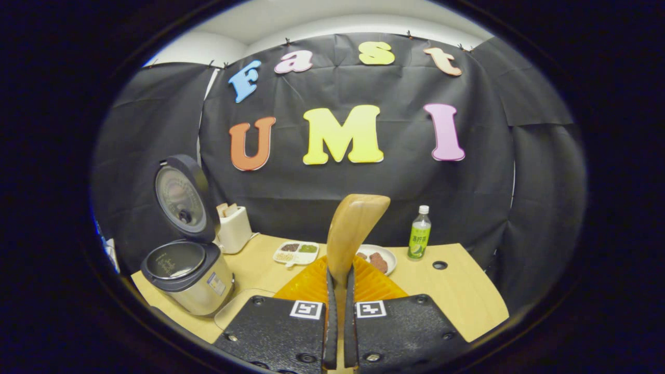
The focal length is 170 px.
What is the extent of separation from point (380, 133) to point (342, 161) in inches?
8.89

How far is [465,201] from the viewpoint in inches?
24.40

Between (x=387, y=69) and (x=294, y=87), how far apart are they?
0.509m

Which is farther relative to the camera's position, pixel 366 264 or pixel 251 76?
pixel 251 76

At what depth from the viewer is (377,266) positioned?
1.523 ft

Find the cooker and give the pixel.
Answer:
(187, 272)

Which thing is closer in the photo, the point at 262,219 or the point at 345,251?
the point at 345,251

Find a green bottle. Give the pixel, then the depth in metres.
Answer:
(420, 234), 0.466 metres

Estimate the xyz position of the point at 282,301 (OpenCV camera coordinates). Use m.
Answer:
(-0.026, 0.063, 0.064)

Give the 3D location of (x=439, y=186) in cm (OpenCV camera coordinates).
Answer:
(47.4, -2.2, 64.2)

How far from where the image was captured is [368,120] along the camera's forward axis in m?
0.689

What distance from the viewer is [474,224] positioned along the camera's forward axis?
620 millimetres

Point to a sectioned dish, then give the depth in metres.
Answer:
(296, 252), 0.582 metres

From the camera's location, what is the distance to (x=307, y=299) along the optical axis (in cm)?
7.2

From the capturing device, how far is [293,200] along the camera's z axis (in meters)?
0.773

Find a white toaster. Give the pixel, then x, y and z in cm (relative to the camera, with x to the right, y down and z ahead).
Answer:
(234,227), at (-40.5, 16.8, 57.3)

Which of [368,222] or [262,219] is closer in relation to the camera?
[368,222]

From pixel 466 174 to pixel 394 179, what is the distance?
373mm

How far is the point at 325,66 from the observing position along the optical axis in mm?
673

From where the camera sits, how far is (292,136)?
0.758m

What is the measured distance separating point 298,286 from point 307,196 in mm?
683
